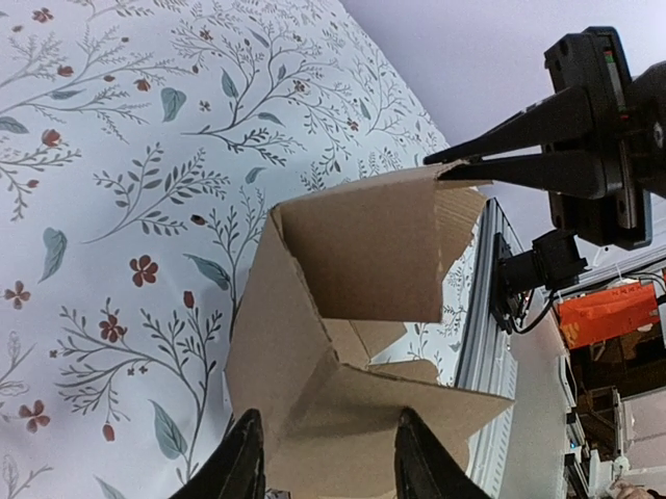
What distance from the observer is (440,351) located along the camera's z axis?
0.337 metres

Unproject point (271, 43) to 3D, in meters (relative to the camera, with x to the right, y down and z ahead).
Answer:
(-0.061, -0.208, 0.324)

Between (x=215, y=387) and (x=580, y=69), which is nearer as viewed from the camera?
(x=580, y=69)

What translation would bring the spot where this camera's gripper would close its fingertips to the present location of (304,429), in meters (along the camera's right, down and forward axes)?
(-0.008, 0.001, 0.001)

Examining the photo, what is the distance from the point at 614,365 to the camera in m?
2.266

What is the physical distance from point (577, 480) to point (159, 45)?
1.070 metres

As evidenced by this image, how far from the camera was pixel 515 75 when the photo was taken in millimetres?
515

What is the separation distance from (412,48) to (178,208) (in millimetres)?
552

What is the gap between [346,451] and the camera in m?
0.105

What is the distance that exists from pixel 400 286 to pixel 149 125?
187mm

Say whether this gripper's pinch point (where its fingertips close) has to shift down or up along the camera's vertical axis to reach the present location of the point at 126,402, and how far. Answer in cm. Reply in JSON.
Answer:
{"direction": "down", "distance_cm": 2.2}

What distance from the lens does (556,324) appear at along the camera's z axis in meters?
0.783

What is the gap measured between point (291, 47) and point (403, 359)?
33.8 cm

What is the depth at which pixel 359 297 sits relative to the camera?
0.115 metres

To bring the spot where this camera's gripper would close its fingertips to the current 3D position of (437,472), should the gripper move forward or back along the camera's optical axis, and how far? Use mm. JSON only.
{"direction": "back", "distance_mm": 32}

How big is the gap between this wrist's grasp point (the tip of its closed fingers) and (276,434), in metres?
0.020

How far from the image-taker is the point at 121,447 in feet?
0.415

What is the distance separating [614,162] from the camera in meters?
0.111

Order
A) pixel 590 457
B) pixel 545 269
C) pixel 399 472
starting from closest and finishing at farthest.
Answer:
pixel 399 472
pixel 545 269
pixel 590 457

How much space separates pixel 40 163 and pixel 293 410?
0.175 meters

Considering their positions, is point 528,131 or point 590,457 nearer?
point 528,131

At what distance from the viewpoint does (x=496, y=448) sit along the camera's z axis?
1.166 ft

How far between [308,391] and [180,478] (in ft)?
0.375

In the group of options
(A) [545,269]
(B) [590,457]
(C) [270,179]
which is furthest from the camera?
(B) [590,457]

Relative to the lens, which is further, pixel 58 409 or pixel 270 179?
pixel 270 179

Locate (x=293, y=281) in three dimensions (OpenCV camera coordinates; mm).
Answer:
(-11, 11, 107)

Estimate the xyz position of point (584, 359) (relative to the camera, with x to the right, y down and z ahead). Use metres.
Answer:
(2.245, 1.015, 2.467)
